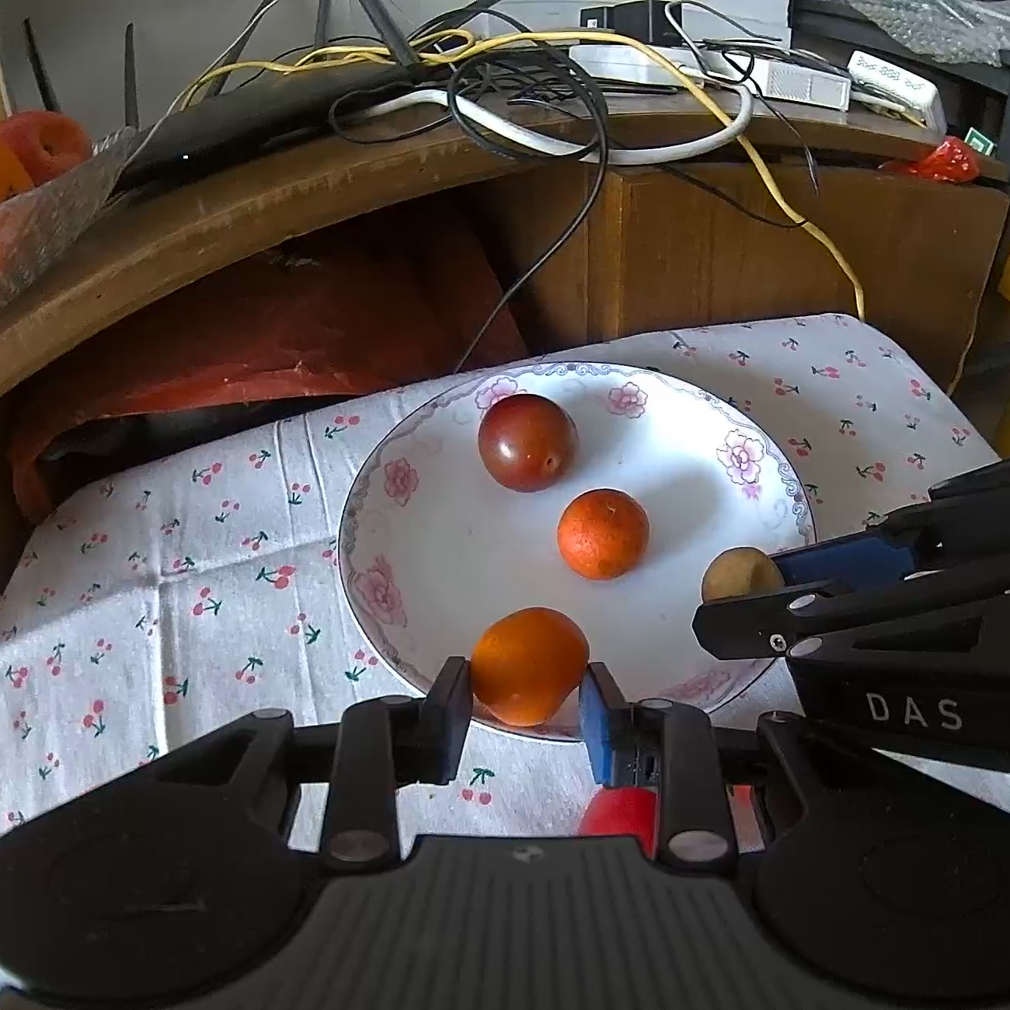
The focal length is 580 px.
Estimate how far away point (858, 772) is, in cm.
7.4
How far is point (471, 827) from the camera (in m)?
0.174
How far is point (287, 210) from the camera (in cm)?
18.4
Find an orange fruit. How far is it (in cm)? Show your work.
Location: (529, 665)
Edges: (489, 714), (564, 614)
Size in pixels = sqrt((564 - 489)^2 + (714 - 614)^2) = 125 px
True size ≈ 3.3 cm
Depth = focal length * true size / size in pixels = 580 * 3.3 / 125 = 15.3 cm
